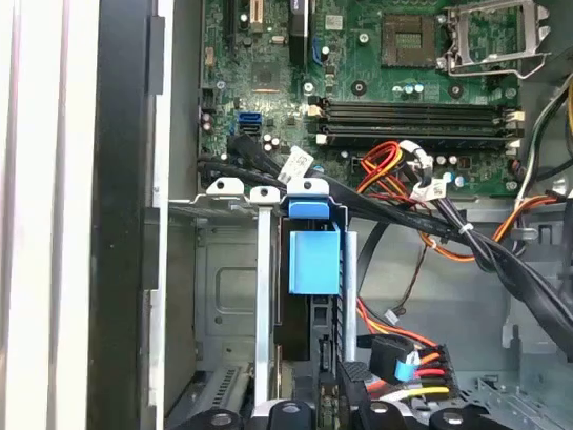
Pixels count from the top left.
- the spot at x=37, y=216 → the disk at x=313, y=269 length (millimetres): 267
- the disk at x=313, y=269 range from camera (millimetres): 172
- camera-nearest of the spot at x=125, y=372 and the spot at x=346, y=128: spot at x=125, y=372
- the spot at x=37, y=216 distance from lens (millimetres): 336
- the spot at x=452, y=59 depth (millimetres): 315
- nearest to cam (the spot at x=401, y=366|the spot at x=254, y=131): spot at x=401, y=366
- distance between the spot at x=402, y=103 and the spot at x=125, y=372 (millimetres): 255
